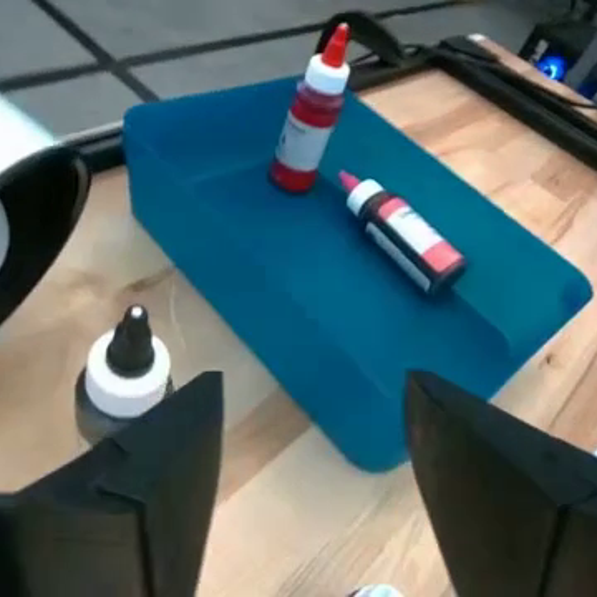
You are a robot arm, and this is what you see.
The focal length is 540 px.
Should the gripper move right or left so that it ends up farther from the small bottle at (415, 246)?
left

which direction does the black cap at (130, 350) need to be dragged to reach the small bottle, right or left?
right

The black cap at (130, 350) is fixed in place. Closer to the camera or farther from it: which way does the small bottle have to go to reach it?
closer

